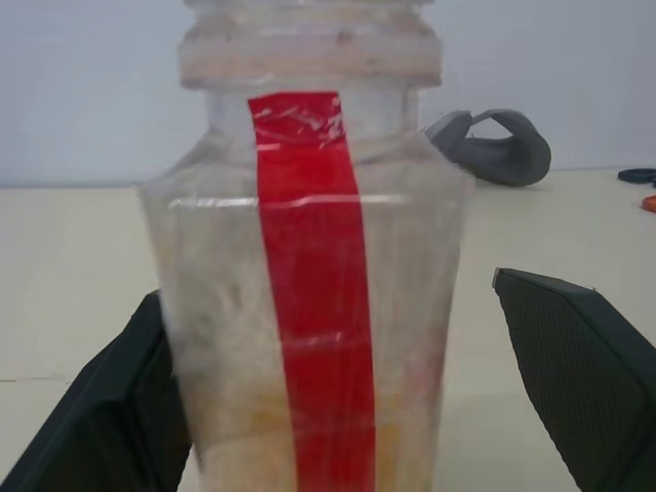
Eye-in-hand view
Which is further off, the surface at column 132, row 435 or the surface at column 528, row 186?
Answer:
surface at column 528, row 186
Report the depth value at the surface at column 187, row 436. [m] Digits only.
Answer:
0.074
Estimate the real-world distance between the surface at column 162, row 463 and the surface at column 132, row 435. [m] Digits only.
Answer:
0.009
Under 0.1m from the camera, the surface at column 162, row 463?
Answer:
yes
